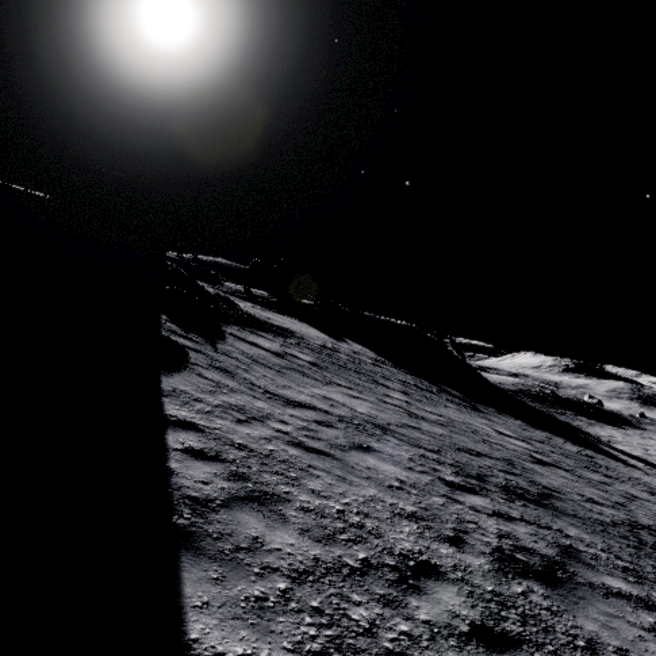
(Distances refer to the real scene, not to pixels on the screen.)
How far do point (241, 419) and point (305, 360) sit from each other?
9.33m

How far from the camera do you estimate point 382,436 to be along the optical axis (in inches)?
414

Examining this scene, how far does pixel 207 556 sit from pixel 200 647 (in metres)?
1.02

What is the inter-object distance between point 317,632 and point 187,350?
8397mm

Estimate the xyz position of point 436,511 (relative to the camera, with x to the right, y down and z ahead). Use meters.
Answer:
(1.82, 3.12, 7.02)

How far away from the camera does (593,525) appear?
960 cm

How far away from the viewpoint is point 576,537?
8.33m

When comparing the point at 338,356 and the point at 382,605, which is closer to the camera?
the point at 382,605

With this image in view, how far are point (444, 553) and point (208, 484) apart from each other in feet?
10.8

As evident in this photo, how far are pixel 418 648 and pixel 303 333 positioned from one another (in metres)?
25.0

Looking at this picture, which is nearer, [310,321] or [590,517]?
[590,517]

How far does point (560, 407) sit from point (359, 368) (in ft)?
154

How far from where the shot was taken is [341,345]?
98.5 feet

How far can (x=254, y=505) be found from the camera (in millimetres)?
5166

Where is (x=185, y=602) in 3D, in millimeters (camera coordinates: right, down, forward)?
(-1135, 2202, 3319)

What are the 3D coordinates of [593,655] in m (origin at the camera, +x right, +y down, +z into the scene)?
(3.00, 3.72, 4.54)

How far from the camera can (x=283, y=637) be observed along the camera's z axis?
10.8ft

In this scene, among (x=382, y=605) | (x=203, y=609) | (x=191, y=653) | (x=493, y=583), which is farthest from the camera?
(x=493, y=583)

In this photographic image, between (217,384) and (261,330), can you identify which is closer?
(217,384)

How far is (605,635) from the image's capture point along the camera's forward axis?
5.06 m

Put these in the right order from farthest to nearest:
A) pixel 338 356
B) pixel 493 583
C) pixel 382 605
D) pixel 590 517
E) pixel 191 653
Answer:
pixel 338 356 → pixel 590 517 → pixel 493 583 → pixel 382 605 → pixel 191 653

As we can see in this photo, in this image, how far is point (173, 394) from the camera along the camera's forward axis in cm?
800

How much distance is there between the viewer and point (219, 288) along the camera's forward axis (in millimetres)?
41550
